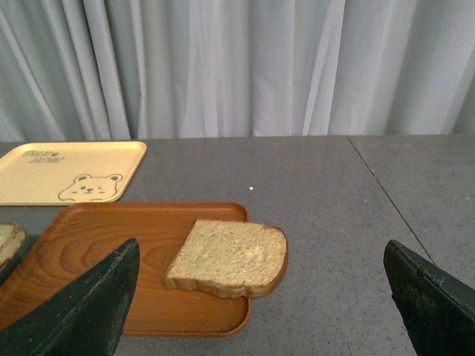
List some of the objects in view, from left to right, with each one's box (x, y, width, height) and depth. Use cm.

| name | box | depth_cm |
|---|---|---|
| brown tray | [0, 202, 251, 135] | 44.8 |
| gray curtain | [0, 0, 475, 142] | 62.6 |
| bread slice | [0, 223, 26, 62] | 36.2 |
| bread slice | [163, 220, 125, 78] | 37.3 |

